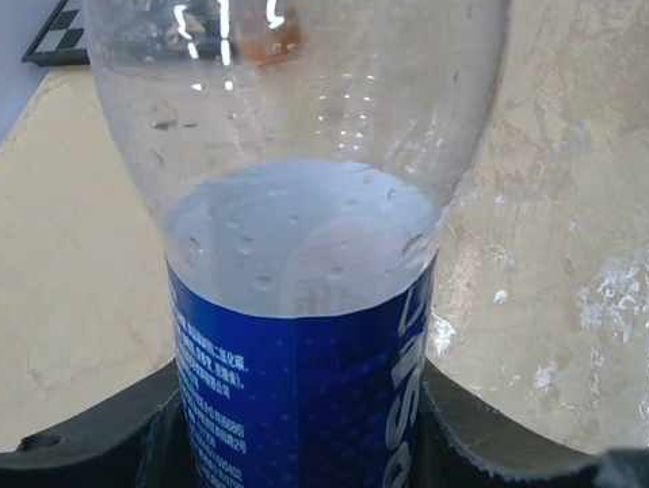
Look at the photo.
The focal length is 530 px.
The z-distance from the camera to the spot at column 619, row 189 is 36 cm.
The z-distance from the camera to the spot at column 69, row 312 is 47 cm.
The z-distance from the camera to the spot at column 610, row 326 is 32 cm.
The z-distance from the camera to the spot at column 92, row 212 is 53 cm.
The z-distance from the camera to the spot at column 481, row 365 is 34 cm.
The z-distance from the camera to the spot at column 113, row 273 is 48 cm.
